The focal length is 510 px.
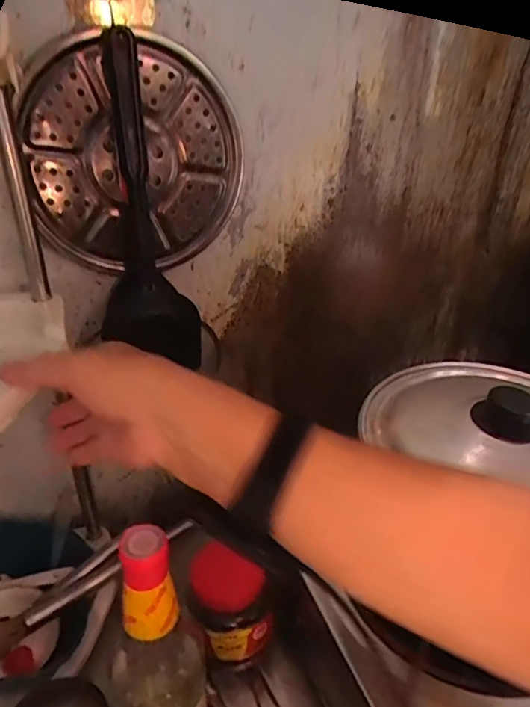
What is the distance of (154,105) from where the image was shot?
420 mm

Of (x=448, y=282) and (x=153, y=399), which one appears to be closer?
(x=153, y=399)

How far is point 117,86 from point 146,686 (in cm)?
49.4

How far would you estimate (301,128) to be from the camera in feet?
1.609

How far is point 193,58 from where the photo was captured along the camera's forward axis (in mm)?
413

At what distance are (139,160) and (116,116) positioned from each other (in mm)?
35

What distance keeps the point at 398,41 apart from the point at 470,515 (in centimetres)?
43.7

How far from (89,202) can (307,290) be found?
26.3 cm

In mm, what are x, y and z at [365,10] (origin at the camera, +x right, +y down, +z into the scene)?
(88, -301, 450)

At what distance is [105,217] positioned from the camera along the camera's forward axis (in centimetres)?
45.1

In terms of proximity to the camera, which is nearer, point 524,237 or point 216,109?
point 216,109

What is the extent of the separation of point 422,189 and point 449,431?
0.307 m

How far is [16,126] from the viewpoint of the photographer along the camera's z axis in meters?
0.378

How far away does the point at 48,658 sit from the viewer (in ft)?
1.606

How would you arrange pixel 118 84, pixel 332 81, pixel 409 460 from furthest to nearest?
pixel 332 81 > pixel 118 84 > pixel 409 460

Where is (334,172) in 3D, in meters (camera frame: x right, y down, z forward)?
(0.072, -0.188, 0.533)

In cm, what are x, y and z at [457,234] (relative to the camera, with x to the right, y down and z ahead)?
(24.0, -14.8, 64.0)

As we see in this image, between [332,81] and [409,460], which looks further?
[332,81]

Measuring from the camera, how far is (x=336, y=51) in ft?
1.520

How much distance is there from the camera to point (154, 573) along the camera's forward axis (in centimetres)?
31.1

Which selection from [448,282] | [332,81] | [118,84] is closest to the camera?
[118,84]

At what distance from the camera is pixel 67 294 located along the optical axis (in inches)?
18.96

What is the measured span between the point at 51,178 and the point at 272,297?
25.6 cm
